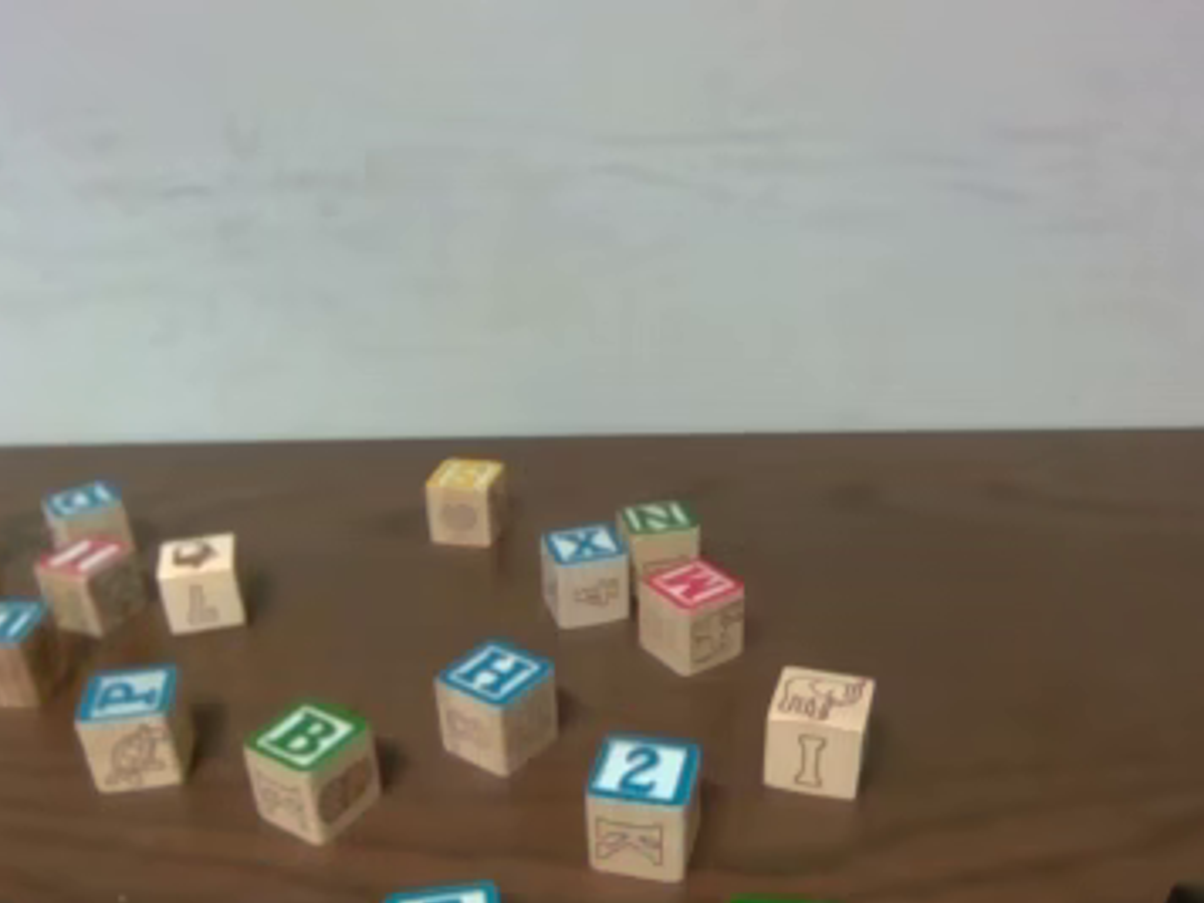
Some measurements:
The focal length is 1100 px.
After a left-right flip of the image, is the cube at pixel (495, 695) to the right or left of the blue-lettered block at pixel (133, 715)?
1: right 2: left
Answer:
2
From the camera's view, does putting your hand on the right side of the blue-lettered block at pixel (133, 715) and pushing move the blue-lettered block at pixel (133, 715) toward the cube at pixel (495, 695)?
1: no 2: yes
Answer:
1
